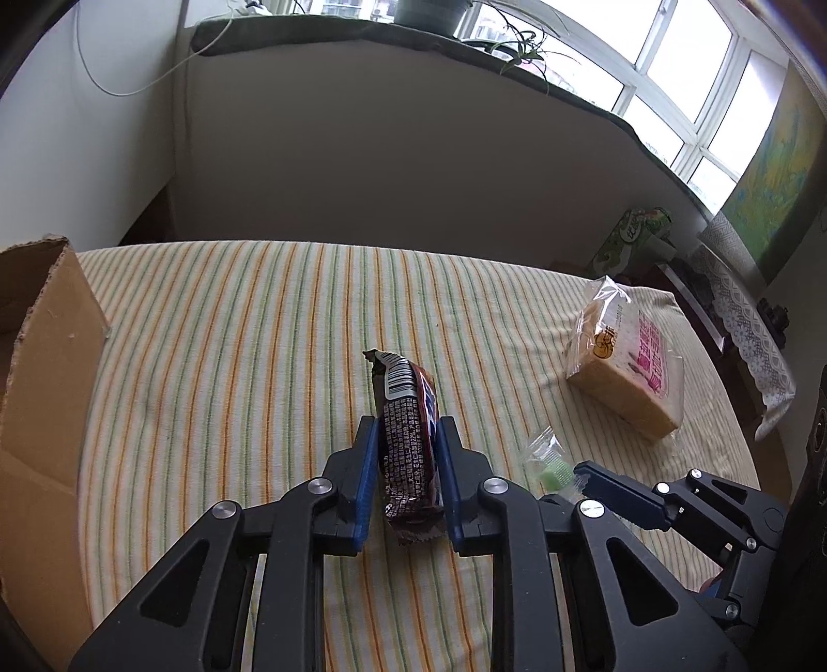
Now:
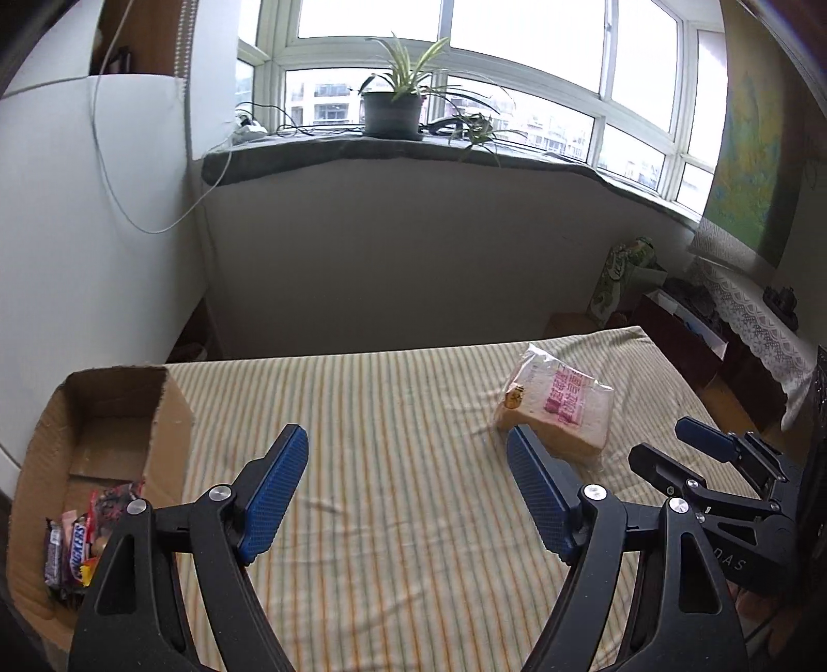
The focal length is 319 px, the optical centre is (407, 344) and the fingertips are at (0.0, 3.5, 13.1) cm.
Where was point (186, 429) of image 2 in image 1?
[91, 349]
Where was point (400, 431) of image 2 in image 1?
[444, 371]
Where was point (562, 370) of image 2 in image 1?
[643, 320]
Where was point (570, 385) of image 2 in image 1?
[652, 342]
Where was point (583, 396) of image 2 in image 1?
[663, 358]
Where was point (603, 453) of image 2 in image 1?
[672, 432]
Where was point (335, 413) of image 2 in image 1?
[338, 331]
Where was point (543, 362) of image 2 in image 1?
[626, 304]
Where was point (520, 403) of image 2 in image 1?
[611, 352]
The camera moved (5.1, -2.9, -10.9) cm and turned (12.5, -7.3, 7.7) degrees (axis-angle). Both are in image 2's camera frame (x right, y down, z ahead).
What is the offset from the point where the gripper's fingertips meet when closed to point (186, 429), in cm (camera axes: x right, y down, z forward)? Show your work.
In image 1: (91, 349)
Lens distortion: too large to triangulate
Estimated depth ≈ 22.3 cm
Right of the camera ≈ -19.4 cm
Down from the camera ≈ 7.5 cm
Offset = (right, down, depth) - fingertips = (-19.4, 7.5, 22.3) - (0.0, 3.5, 13.1) = (-19.4, 4.0, 9.2) cm
Between the fingers? no
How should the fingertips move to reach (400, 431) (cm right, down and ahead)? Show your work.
In image 1: (444, 371)
Lens distortion: small
With the camera's turn undone = (444, 371) rotated by (-12.5, 7.3, -7.7) degrees = (497, 437)
Parallax in x = 497 - 400 = 97 px
Pixels from centre = 497 - 407 = 90 px
Depth = (focal length × move right - pixels from centre × move ahead) / parallax = (319 × 5.1 - 90 × (-10.9)) / 97 = (1626.9 - (-981)) / 97 = 2607.9 / 97 = 26.9 cm
Right of the camera ≈ -0.6 cm
Down from the camera ≈ 7.6 cm
Offset = (right, down, depth) - fingertips = (-0.6, 7.6, 26.9) - (0.0, 3.5, 13.1) = (-0.6, 4.1, 13.8) cm
Between the fingers? no
